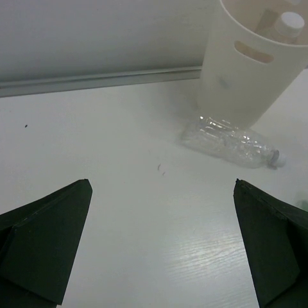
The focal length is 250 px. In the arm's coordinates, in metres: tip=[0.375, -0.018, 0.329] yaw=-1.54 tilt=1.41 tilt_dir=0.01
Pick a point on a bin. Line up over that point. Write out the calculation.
Bin: pixel (265, 70)
Going straight down, the gripper lands at: (149, 262)
Error right in the image ≈ 0.164 m
Error up in the image ≈ 0.241 m
Image right, in the arm's axes = (cos(yaw), sin(yaw)) = (cos(-1.54), sin(-1.54)) = (0.031, -1.000)
Image up, in the arm's axes = (-sin(yaw), cos(yaw)) = (1.000, 0.031)
Move = error right · image right + error up · image up = 0.164 · (0.031, -1.000) + 0.241 · (1.000, 0.031) = (0.246, -0.157) m
Goal = tip + move = (0.375, -0.018) + (0.246, -0.157) = (0.621, -0.175) m
Length of the move = √(0.246² + (-0.157)²) = 0.292 m
Lined up already (within 0.02 m)? 0.292 ≥ 0.02, so no
